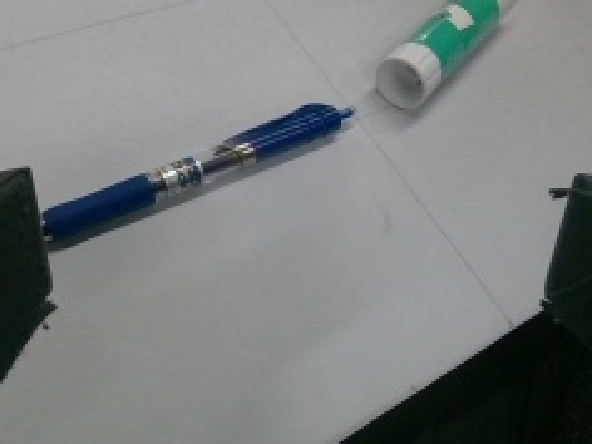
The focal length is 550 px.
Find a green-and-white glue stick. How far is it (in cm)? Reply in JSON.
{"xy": [425, 61], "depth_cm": 22.9}
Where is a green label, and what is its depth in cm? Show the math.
Pixel: (455, 31)
Edge pixels: (445, 11), (475, 41)
Size in pixels = sqrt((475 - 445)^2 + (41 - 11)^2) = 42 px
Physical size ≈ 1.9 cm
Depth = focal length * physical size / size in pixels = 550 * 1.9 / 42 = 24.9 cm
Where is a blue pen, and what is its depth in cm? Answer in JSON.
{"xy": [282, 136], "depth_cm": 21.9}
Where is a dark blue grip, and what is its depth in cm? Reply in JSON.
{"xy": [74, 216], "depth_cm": 18.7}
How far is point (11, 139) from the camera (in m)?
0.207
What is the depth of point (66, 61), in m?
0.228
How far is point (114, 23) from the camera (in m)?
0.242
